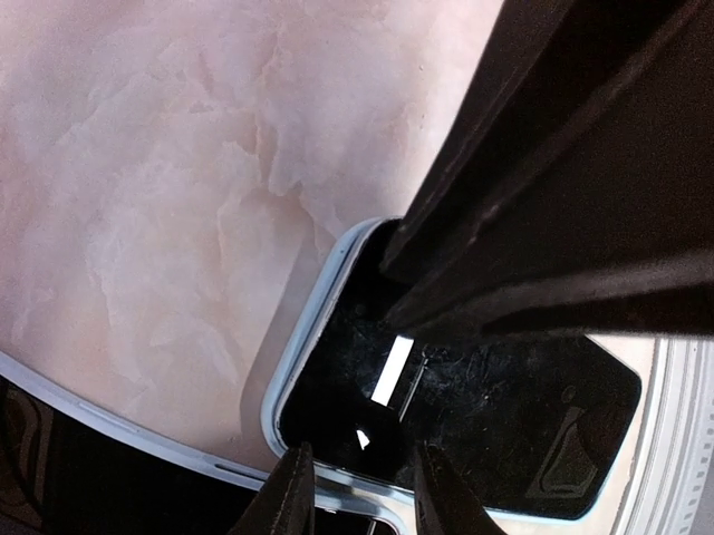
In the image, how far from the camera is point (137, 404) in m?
0.09

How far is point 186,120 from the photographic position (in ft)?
0.35

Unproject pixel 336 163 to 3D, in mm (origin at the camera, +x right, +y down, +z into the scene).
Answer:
(-7, -34, 123)

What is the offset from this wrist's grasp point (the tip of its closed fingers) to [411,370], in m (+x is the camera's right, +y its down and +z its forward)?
(0.013, -0.023, 0.009)

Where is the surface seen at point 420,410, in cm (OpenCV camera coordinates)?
(1.7, 3.9, 10.3)

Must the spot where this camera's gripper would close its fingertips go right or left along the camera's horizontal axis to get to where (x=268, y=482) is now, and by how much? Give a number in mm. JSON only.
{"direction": "left", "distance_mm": 20}

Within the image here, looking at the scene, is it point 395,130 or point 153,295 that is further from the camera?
point 395,130

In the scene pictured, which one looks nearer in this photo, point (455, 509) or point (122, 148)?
point (455, 509)

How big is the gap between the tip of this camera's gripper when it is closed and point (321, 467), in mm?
11

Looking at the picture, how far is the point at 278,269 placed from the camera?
0.11m

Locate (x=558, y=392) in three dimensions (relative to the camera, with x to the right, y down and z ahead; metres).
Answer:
(0.071, 0.044, 0.122)

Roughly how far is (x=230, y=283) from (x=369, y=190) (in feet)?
0.17

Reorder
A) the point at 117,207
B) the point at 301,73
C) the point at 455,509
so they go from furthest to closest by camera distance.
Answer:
the point at 301,73
the point at 117,207
the point at 455,509

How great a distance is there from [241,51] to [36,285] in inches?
3.93

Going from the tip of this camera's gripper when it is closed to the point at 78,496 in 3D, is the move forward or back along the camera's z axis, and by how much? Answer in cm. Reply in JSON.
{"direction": "back", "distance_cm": 2.0}

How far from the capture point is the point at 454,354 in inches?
4.25

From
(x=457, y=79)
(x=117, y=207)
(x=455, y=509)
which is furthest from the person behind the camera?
(x=457, y=79)

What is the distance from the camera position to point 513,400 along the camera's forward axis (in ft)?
0.38

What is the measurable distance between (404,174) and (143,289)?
0.296 ft

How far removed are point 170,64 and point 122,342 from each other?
0.09 metres

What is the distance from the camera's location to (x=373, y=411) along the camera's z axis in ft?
0.33

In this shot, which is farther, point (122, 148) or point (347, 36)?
point (347, 36)

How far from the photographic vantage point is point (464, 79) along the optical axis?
0.15 metres

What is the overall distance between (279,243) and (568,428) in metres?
0.12

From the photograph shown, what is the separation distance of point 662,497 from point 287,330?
0.836 ft

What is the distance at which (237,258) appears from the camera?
4.27 inches

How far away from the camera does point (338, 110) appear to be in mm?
126
